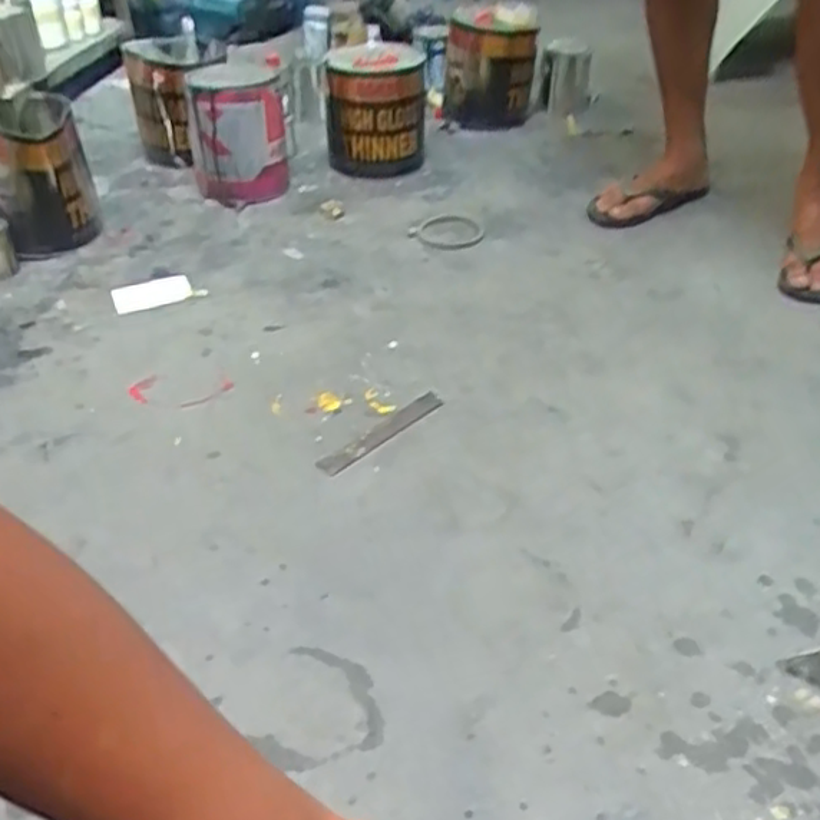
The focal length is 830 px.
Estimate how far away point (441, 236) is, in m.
1.358
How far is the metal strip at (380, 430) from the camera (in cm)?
95.9
